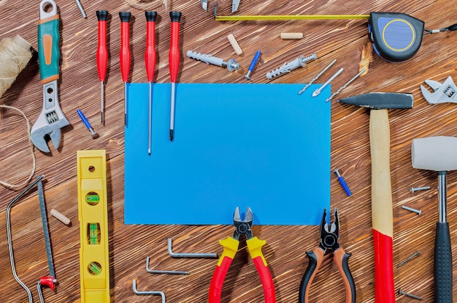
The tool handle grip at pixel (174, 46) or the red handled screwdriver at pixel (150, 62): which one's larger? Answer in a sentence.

bigger is the red handled screwdriver

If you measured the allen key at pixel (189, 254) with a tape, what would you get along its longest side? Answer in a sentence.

I'd guess 7 cm.

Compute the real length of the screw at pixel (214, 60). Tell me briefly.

About 8 cm.

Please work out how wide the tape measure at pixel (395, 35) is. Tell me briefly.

About 7 cm, judging by the image.

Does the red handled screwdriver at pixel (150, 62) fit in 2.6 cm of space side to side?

yes

